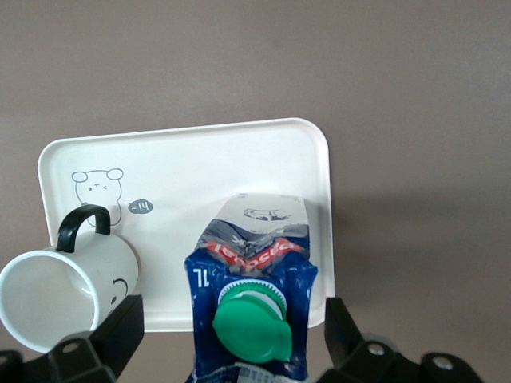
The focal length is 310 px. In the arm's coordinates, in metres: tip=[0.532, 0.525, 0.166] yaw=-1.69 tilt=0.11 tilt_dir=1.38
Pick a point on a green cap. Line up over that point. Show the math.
Green cap: at (247, 324)
Spot straight below the gripper: (237, 305)
Offset right in the image ≈ 0.010 m
Offset up in the image ≈ 0.009 m, ignoring height (the point only appears below the landing spot because of the viewpoint)
Image right, in the arm's axes = (cos(yaw), sin(yaw)) = (cos(-1.69), sin(-1.69)) = (-0.119, -0.993)
Image up, in the arm's axes = (-sin(yaw), cos(yaw)) = (0.993, -0.119)
Move = offset right × image right + offset up × image up = 0.010 × (-0.119, -0.993) + 0.009 × (0.993, -0.119) = (0.008, -0.011) m
New position = tip + move = (0.532, 0.525) + (0.008, -0.011) = (0.540, 0.514) m
Length of the move = √(0.008² + (-0.011)²) = 0.014 m
Lined up before moving (within 0.02 m)? 0.014 < 0.02, so yes
